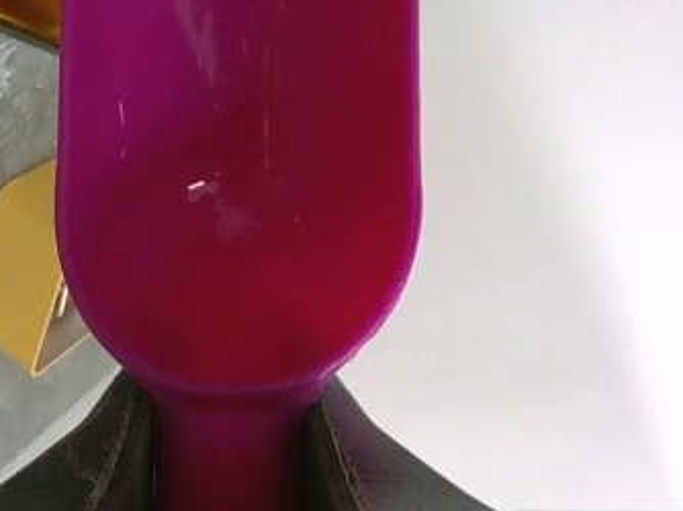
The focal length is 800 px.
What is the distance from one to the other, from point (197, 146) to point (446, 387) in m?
0.638

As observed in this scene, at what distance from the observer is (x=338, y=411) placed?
0.108 m

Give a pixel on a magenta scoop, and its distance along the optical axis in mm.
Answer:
(242, 109), 107 mm

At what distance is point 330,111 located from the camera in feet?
0.357

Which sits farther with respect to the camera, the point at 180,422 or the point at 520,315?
the point at 520,315

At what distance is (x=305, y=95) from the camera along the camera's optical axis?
0.354ft

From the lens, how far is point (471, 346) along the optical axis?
0.691 metres

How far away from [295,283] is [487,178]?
51.7 centimetres

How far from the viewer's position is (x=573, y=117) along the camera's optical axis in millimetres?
564

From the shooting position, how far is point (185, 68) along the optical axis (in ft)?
0.346

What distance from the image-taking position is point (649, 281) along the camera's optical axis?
59.8cm

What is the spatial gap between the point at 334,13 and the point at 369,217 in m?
0.028

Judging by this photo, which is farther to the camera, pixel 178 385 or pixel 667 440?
pixel 667 440

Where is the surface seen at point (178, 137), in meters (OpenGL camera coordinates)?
(-0.022, 0.016, -0.107)

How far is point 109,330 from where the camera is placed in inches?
4.30

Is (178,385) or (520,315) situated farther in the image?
(520,315)

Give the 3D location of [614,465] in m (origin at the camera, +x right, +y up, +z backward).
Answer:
(0.222, -0.172, -0.687)

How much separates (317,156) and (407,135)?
0.013 meters
